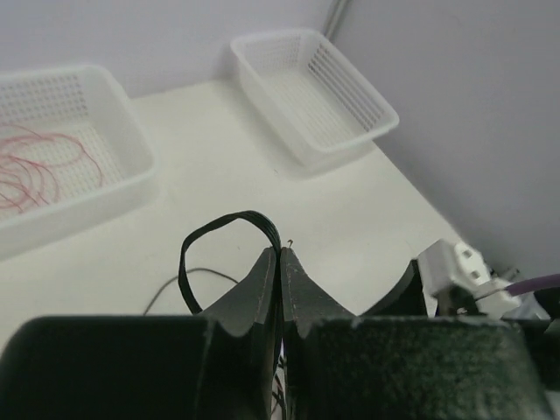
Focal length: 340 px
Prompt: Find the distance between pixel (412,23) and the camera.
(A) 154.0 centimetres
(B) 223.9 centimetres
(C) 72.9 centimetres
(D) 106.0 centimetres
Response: (C)

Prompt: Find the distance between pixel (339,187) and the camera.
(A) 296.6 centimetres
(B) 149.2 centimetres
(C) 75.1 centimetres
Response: (C)

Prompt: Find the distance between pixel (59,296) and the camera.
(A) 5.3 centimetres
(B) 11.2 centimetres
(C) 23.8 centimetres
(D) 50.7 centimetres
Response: (D)

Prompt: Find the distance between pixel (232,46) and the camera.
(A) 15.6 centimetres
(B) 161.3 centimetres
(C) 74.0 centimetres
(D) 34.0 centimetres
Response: (C)

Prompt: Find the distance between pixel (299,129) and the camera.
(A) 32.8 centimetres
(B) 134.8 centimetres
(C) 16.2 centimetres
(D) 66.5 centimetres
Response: (D)

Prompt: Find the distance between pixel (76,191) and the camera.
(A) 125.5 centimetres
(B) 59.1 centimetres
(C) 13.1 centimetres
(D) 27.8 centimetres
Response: (B)

